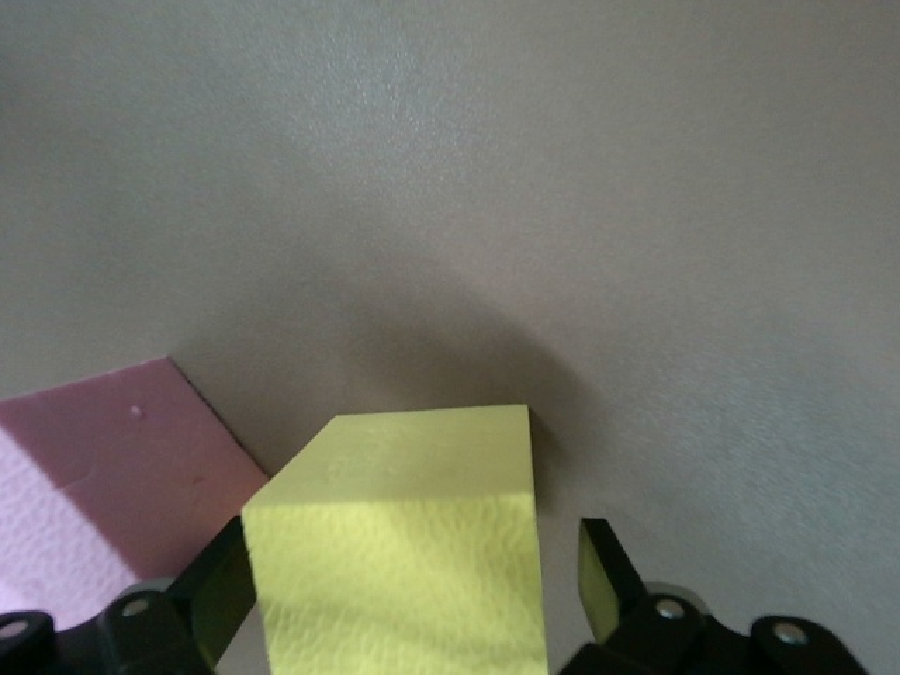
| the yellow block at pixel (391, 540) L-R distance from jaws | Left 0.1 inches. |
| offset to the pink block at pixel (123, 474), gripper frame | Left 2.8 inches, up 1.3 inches, back 1.1 inches. |
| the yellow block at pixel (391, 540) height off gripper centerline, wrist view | Up 1.1 inches. |
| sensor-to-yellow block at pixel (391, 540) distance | 4.3 inches. |
